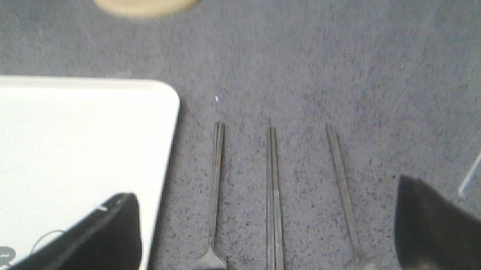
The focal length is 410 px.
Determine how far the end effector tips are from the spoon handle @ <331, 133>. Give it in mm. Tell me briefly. Distance from the fingertips to the spoon handle @ <331, 133>: 279 mm.
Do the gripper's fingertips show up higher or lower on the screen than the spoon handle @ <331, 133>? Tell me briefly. The gripper's fingertips are lower in the photo.
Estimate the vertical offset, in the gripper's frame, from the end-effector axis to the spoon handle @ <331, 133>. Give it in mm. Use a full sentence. It's 88 mm down in the gripper's frame.
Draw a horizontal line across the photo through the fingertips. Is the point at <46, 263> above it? No.
